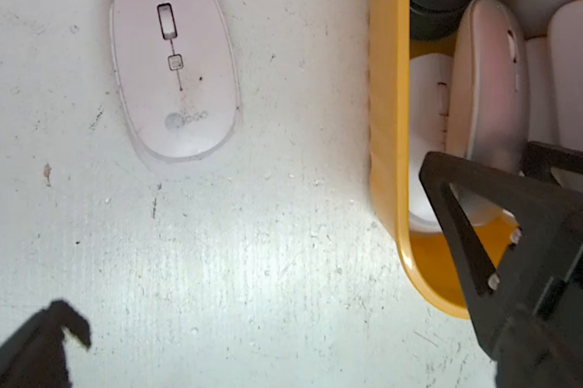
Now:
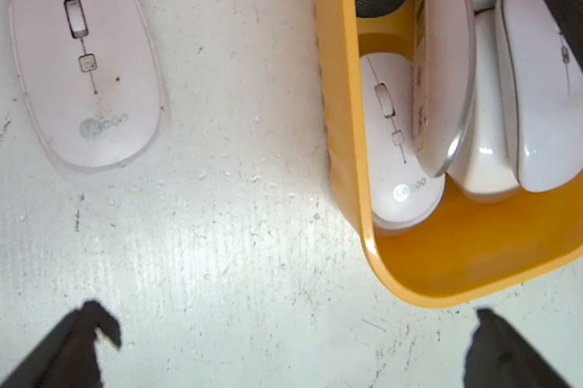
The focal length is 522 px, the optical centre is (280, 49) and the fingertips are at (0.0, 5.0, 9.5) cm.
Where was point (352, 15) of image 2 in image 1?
[405, 35]
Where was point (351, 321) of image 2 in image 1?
[403, 332]
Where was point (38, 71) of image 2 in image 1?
[132, 67]
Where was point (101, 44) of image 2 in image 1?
[187, 46]
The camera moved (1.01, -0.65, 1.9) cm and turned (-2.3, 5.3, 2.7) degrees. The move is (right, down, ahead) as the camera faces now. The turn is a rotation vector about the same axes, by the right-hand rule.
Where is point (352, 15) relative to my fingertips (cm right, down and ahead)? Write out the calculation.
Match in image 1: (405, 35)
Lens distortion: small
Corrected for the turn = (405, 35) rotated by (2.3, -5.3, -2.7) degrees = (354, 10)
Disparity in y = 10 − 15 = -5 px, too small to triangulate
Estimated depth ≈ 22.3 cm
Right of the camera = (x − centre x) × depth ÷ focal length = (352 − 280) × 22.3 ÷ 522 = 3.1 cm
Down from the camera = (y − centre y) × depth ÷ focal length = (15 − 49) × 22.3 ÷ 522 = -1.5 cm
From the fingertips = (right, down, depth) − fingertips = (3.1, -1.5, 22.3) − (0.0, 5.0, 9.5) = (3.1, -6.5, 12.8) cm
Between the fingers? no
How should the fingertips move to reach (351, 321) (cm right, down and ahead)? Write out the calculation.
Match in image 1: (403, 332)
Lens distortion: small
Corrected for the turn = (403, 332) rotated by (2.3, -5.3, -2.7) degrees = (363, 296)
Disparity in y = 296 − 321 = -25 px
Pixels from centre = 296 − 49 = 247 px
Depth = (focal length × move down − pixels from centre × move ahead) ÷ disparity = (522 × (-0.65) − 247 × 1.9) ÷ (-25) = (-339.3 − 469.3) ÷ (-25) = -808.6 ÷ (-25) = 32.3 cm
Right of the camera ≈ 4.4 cm
Down from the camera ≈ 15.8 cm
From the fingertips = (right, down, depth) − fingertips = (4.4, 15.8, 32.3) − (0.0, 5.0, 9.5) = (4.4, 10.8, 22.8) cm
Between the fingers? no
